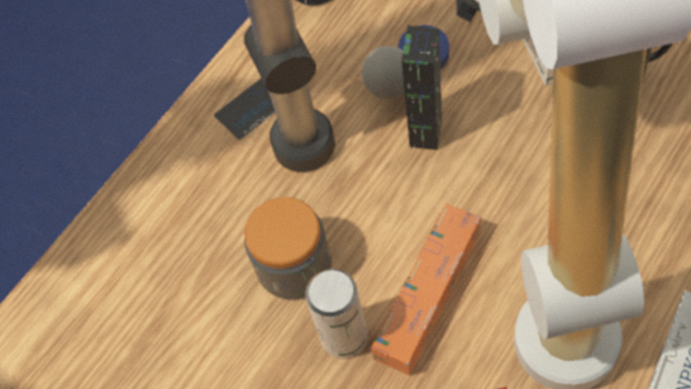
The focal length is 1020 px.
the surface at (76, 123) depth estimate: 224.8 centimetres.
larger camera distance the surface at (349, 44) or the jar at (286, 246): The surface at (349, 44).
greater camera distance (the surface at (289, 240), the surface at (606, 50)): The surface at (289, 240).
the jar at (286, 246) / the surface at (349, 44) distance: 35.6 centimetres.
